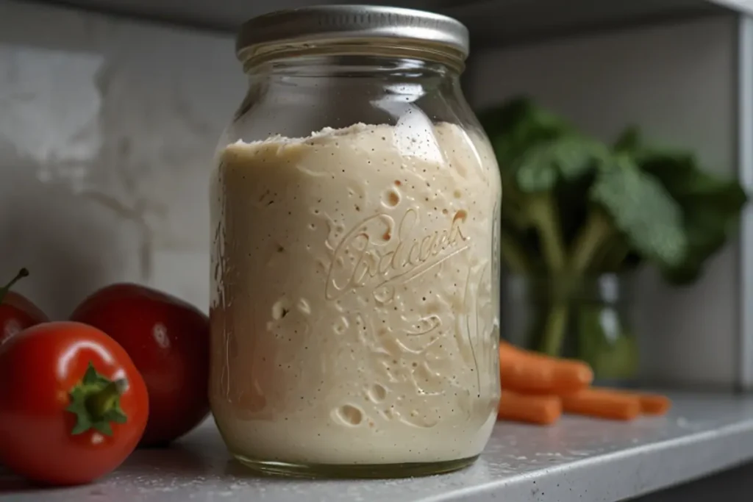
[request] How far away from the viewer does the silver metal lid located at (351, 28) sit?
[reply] Roughly 52.8 cm from the viewpoint.
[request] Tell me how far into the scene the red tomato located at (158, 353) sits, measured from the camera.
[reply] Its depth is about 57.8 cm.
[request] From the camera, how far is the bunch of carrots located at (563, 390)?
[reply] Close to 69.1 cm.
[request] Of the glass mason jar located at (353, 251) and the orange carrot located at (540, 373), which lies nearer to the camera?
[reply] Closer: the glass mason jar
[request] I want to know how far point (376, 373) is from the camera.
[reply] About 52.1 cm from the camera.
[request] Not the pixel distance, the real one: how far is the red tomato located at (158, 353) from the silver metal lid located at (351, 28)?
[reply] About 14.5 cm apart.
